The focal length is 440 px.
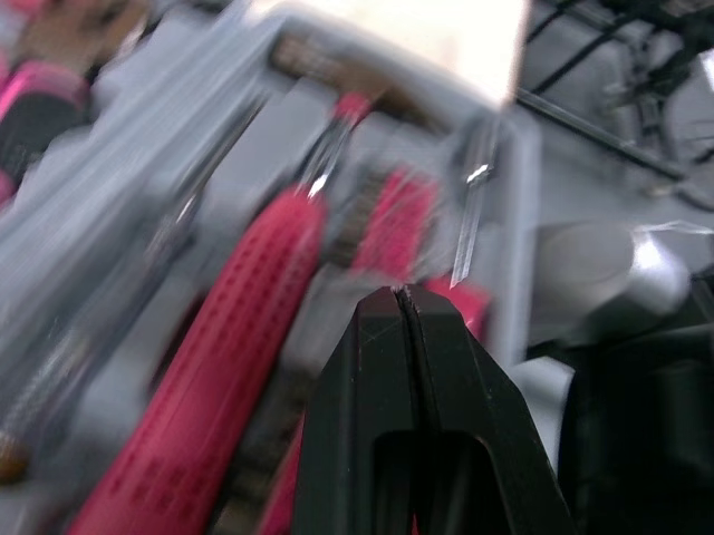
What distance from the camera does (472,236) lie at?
0.491 feet

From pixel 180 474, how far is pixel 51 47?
0.134 meters

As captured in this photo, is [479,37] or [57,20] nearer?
[57,20]

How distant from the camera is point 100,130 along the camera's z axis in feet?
0.416

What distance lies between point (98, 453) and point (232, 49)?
13.9 centimetres

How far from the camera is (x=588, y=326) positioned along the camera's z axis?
10.89 inches

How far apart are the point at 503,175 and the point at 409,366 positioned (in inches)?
5.09

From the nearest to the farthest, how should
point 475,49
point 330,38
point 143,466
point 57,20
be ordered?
point 143,466
point 57,20
point 330,38
point 475,49

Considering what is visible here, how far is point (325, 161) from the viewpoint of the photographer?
0.150m

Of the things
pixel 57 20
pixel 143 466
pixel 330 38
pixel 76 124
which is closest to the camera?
pixel 143 466

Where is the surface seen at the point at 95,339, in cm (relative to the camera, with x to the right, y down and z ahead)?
(-6.1, 1.7, 10.2)

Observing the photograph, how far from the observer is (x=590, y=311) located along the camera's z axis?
0.892ft

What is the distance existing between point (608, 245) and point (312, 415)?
275 mm

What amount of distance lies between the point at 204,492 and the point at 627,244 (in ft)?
0.901

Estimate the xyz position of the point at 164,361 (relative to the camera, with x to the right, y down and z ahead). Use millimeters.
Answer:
(-46, 23, 104)

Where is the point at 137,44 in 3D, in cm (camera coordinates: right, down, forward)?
(-7.7, -7.8, 15.2)

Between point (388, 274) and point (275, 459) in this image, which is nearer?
point (275, 459)

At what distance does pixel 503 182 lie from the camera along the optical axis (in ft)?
0.562

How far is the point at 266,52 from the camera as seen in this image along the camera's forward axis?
0.554ft

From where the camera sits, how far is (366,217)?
0.138 m

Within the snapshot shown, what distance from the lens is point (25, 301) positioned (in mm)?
98

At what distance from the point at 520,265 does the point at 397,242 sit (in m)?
0.044

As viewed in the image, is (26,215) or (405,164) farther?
(405,164)
